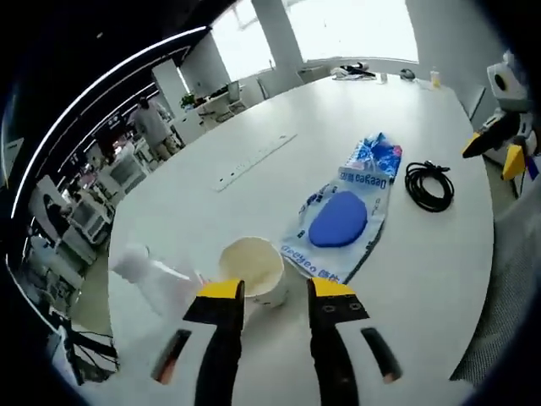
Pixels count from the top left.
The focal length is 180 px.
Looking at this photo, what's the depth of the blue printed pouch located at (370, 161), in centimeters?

Estimated at 28.6 cm.

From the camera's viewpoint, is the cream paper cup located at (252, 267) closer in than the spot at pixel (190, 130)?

yes

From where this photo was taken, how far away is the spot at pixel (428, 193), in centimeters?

Around 22.0 cm.

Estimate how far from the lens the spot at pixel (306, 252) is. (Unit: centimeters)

About 23.3 cm from the camera.

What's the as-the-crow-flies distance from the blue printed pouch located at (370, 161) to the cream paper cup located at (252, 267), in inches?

Close to 10.4 in.

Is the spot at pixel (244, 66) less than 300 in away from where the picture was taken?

yes

